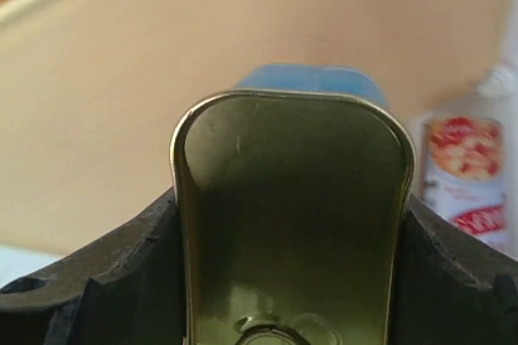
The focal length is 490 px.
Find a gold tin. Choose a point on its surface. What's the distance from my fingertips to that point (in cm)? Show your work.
Where the fingertips would meet: at (288, 190), depth ≈ 14.9 cm
Gold tin: at (293, 179), depth ≈ 10.9 cm
Ahead = object depth - fingertip depth = 10.9 - 14.9 = -4.0 cm
Right of the fingertips ≈ 0.1 cm
Down from the fingertips ≈ -0.7 cm
Straight-line distance = √(ahead² + right² + down²) = √((-4.0)² + 0.1² + (-0.7)²) = 4.1 cm
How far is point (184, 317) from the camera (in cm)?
12.1
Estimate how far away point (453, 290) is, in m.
0.08
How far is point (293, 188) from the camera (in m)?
0.11
